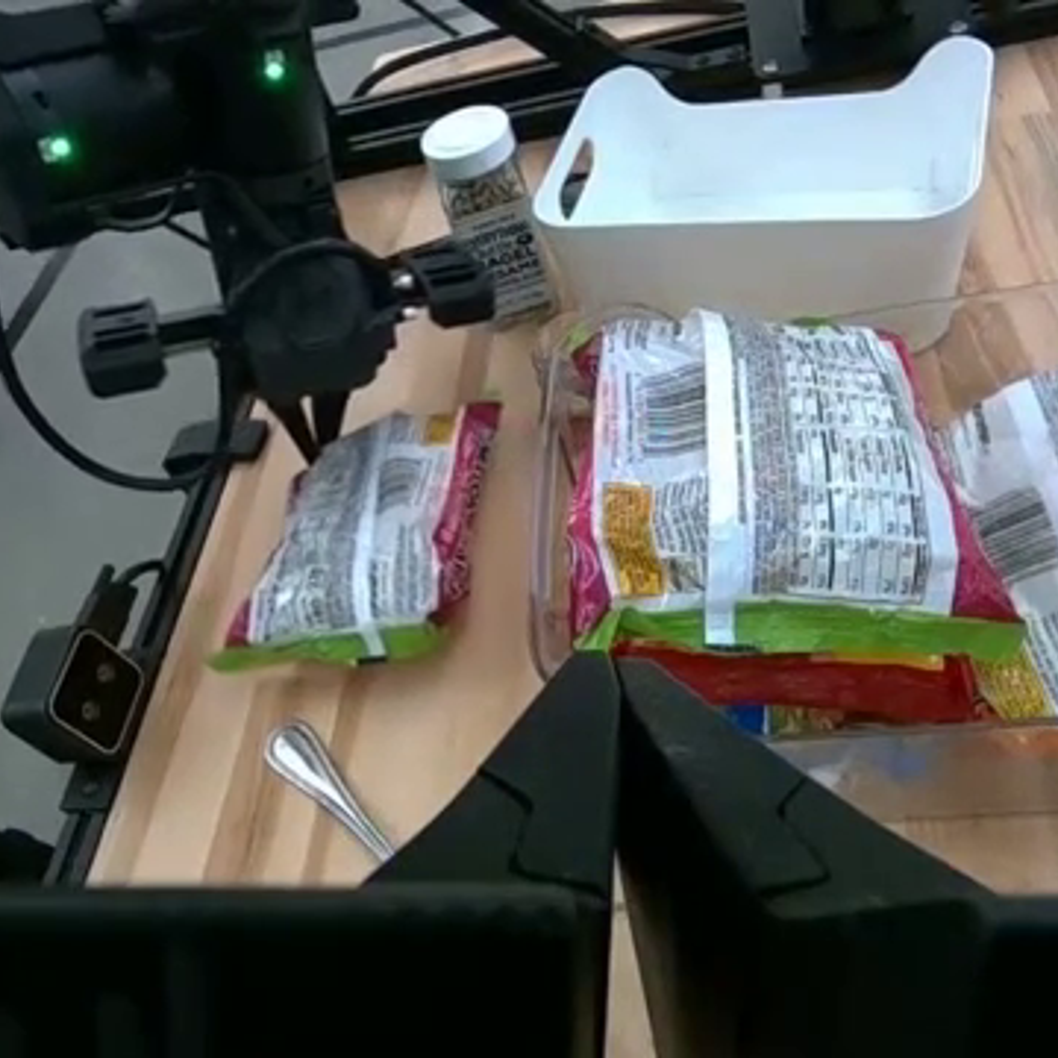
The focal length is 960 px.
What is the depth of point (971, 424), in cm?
31.7
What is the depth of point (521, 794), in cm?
7.0
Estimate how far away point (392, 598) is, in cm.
38.6
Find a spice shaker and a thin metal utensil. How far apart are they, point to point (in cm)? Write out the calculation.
Spice shaker: pixel (471, 145), depth ≈ 42.8 cm
Thin metal utensil: pixel (301, 762), depth ≈ 39.4 cm
Gap across the image ≈ 27.7 cm
Depth gap = 42.8 − 39.4 = 3.4 cm
Distance = √(gap across the image² + depth gap²) = √(27.7² + 3.4²) = 27.9 cm
